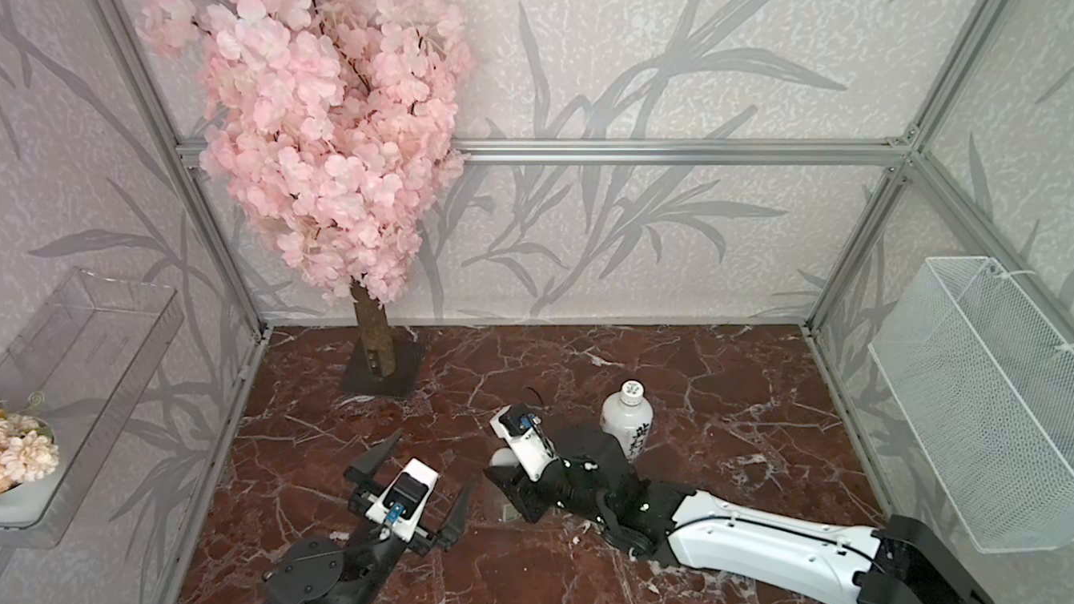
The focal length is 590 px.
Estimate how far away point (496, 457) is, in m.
0.793
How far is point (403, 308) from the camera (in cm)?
125.4
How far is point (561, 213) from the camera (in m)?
1.084
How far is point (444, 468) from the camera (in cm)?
101.5
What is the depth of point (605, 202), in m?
1.064
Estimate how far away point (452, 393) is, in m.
1.122
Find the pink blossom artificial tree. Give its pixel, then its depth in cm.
(351, 171), 65.0 cm
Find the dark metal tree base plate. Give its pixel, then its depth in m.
(359, 378), 1.136 m
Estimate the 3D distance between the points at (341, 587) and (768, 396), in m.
0.883
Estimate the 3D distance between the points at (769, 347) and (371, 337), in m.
0.788
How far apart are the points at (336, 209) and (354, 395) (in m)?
0.501
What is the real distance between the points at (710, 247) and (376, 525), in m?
0.850
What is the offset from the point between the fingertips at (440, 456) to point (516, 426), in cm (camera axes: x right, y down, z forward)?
8.8, -3.3, 0.9
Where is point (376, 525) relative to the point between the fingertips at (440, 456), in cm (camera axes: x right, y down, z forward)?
-5.7, 6.1, -7.4
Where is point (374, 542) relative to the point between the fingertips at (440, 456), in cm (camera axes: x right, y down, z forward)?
-5.6, 7.6, -8.4
